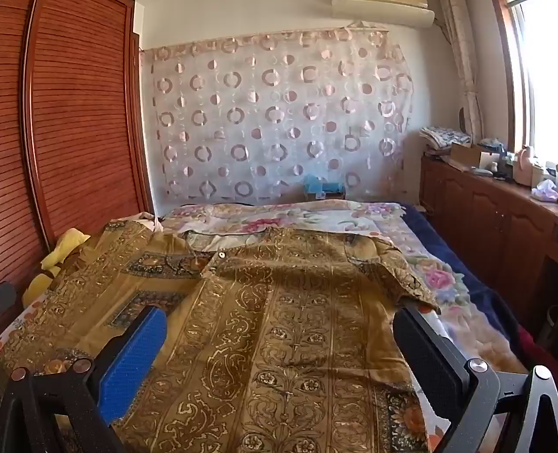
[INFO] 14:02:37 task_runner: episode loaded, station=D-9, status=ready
Operator: Tell me how far into the scene the spot at pixel (319, 179) sits, measured from the camera. (Unit: meters)
Robot: 2.2 m.
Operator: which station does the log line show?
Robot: The log shows station D-9.
Operator: Verify: the wooden cabinet at pixel (499, 214) has smaller depth from the camera than the spot at pixel (470, 244). True or false?
Robot: true
Operator: Let me know the depth of the spot at pixel (324, 154). (Unit: meters)
Robot: Somewhere near 2.1 m.
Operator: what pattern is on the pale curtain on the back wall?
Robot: It has rows of ring shapes.
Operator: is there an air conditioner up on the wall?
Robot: Yes, part of one shows at the top of the photo.
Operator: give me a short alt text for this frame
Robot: A bedroom with a large bed under a brown and gold cover, seen between two gripper fingers.
